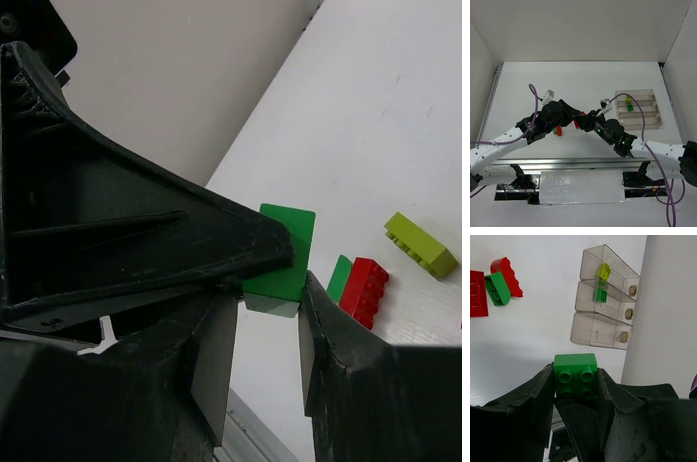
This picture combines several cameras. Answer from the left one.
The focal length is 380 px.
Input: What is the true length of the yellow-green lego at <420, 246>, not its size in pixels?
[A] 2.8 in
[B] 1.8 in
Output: [A] 2.8 in
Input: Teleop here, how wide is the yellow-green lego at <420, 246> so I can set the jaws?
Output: 1.0 in.
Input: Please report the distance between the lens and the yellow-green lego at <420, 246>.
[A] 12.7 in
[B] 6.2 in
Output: [A] 12.7 in
